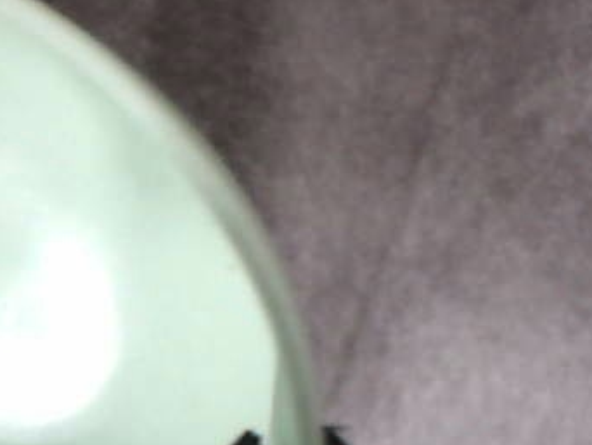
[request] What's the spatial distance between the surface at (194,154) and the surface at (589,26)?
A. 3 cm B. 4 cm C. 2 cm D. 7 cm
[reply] D
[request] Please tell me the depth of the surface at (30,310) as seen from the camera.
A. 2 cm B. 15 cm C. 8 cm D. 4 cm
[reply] B
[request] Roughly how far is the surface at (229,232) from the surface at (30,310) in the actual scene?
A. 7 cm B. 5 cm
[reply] B
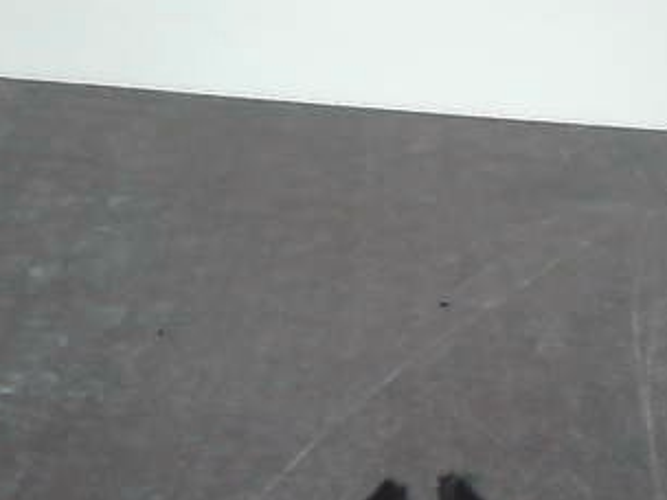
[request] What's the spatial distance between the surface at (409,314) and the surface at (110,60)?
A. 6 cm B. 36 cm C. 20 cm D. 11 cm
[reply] B
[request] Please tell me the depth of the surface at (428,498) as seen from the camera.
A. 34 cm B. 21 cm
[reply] A
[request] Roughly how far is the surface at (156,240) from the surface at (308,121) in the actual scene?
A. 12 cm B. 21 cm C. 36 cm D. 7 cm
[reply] B
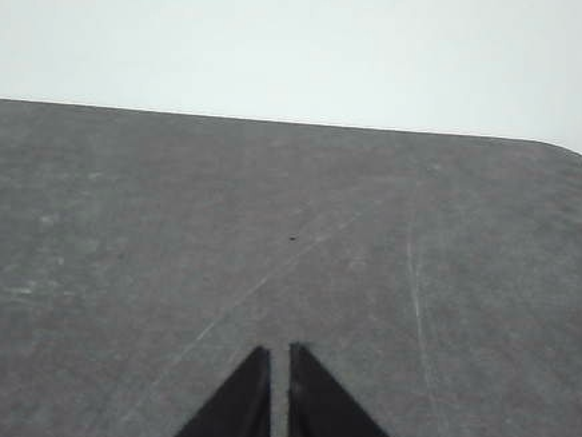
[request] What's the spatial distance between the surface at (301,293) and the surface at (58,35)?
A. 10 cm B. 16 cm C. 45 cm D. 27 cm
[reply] C
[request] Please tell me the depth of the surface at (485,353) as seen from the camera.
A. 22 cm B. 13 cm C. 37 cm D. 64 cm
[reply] C
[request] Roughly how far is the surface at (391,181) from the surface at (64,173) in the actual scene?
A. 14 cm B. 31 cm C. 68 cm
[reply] B
